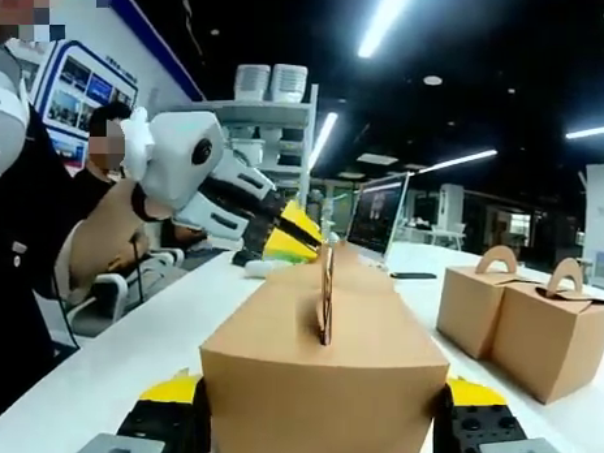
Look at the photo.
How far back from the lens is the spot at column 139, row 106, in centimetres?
I'd say 200.9 cm.
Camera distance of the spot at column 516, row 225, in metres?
4.373 m from the camera.
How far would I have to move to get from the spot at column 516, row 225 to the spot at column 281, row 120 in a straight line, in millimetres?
That's roughly 4953 mm.
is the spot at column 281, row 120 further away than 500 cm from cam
no
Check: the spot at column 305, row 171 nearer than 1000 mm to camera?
no
